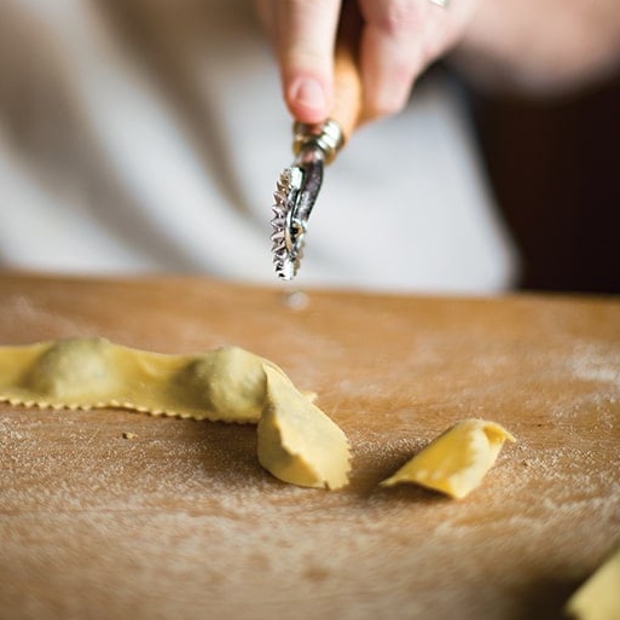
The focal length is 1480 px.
<question>Range to the wooden handle? A rough figure will do.</question>
<answer>21 inches</answer>
<question>Range to the cut pasta scrap @ (455, 458)? A rough figure will do.</question>
<answer>17 inches</answer>
<question>Range to the spot at pixel (162, 369)? A rough figure will do.</question>
<answer>19 inches</answer>
